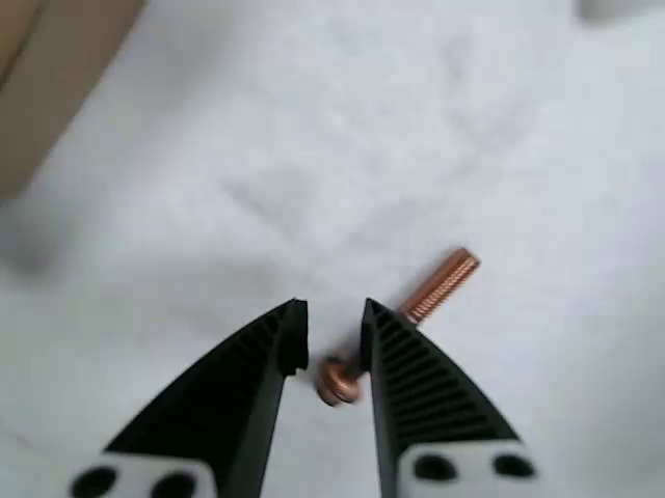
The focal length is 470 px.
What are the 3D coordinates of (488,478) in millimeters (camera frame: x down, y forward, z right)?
(35, 71, 24)

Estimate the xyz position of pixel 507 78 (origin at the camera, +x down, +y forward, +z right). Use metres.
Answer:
(-0.049, 0.135, 0.050)

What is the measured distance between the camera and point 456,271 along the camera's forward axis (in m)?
0.162

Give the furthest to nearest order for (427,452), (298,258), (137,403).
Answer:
1. (137,403)
2. (298,258)
3. (427,452)

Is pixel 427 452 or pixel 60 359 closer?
pixel 427 452

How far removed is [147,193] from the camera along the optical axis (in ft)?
0.484

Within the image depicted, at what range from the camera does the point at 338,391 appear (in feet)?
0.586

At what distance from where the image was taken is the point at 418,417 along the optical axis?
8.9 centimetres

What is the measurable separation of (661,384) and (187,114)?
0.691 ft

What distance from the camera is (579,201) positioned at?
0.155 metres

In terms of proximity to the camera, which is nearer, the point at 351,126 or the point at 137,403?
the point at 351,126

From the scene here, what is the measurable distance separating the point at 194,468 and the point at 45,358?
0.136 m

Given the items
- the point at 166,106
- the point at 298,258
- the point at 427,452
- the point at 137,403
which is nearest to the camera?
the point at 427,452

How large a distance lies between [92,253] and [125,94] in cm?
5.5

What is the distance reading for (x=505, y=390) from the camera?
0.195 m

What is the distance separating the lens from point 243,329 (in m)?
0.117

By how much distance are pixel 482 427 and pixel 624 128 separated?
4.34 inches

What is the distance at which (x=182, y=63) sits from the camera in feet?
0.426

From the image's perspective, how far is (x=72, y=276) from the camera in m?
0.161

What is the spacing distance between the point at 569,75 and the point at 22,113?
143mm

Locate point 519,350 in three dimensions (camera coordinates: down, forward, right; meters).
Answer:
(0.040, 0.185, 0.073)

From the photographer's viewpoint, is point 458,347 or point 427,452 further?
point 458,347

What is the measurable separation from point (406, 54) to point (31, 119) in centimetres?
9.8
